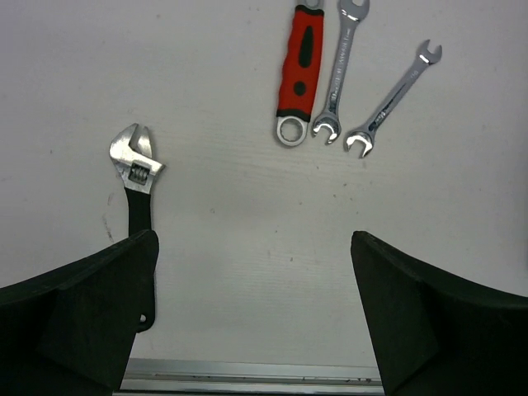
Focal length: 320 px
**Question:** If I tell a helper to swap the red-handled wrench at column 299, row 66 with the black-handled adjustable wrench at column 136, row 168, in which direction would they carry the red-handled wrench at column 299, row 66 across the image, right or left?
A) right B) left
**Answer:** B

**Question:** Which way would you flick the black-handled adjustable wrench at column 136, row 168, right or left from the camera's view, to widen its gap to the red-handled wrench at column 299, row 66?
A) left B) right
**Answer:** A

